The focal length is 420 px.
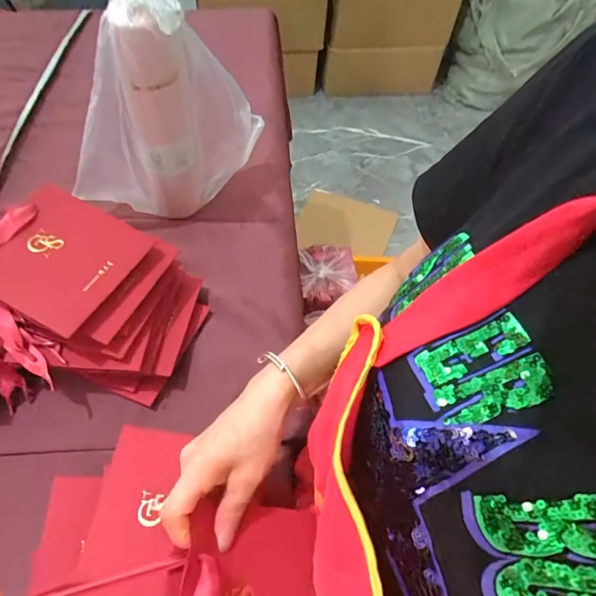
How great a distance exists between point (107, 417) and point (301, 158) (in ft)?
6.395

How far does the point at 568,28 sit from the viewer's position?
2233mm

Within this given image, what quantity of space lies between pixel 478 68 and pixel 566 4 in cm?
41.9

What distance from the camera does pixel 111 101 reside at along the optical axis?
453mm

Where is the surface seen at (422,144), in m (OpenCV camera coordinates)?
(0.667, -0.820, 2.385)

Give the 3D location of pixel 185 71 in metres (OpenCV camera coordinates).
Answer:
(-0.123, -0.243, 0.462)

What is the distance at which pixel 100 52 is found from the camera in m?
0.412

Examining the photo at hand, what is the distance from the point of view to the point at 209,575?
0.259m

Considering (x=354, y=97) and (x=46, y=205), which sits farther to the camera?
(x=354, y=97)

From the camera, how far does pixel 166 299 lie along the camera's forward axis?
0.462m

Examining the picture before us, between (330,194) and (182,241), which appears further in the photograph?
(330,194)

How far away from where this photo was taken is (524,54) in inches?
89.56

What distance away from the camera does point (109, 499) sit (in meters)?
0.354

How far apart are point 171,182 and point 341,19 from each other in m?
2.135

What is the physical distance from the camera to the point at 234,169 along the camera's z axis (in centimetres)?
63.2

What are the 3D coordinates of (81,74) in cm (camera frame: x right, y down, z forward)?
(-40.0, -41.0, 77.2)

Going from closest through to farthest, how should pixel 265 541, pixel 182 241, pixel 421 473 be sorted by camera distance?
1. pixel 421 473
2. pixel 265 541
3. pixel 182 241

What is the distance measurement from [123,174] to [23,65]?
597mm

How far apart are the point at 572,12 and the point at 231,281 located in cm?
256.9

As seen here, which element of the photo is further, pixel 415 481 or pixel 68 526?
pixel 68 526

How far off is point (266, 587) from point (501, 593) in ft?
0.718

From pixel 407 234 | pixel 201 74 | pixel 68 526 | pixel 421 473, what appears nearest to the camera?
pixel 421 473

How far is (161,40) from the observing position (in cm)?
40.9
